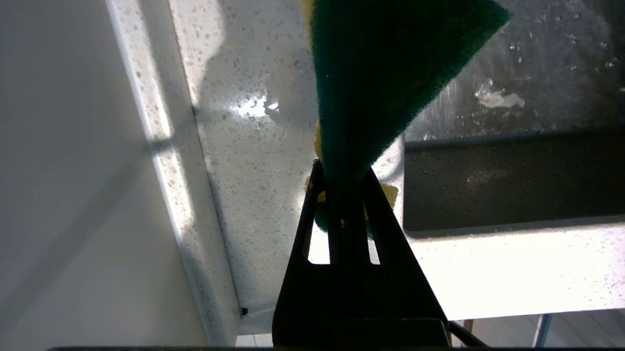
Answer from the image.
The depth of the surface at x=45, y=155 is 0.12 meters.
The depth of the surface at x=78, y=38 is 0.14 meters.
The depth of the surface at x=175, y=224 is 0.22 meters.
The depth of the surface at x=93, y=317 is 0.14 meters.
The depth of the surface at x=134, y=137 is 0.18 meters.
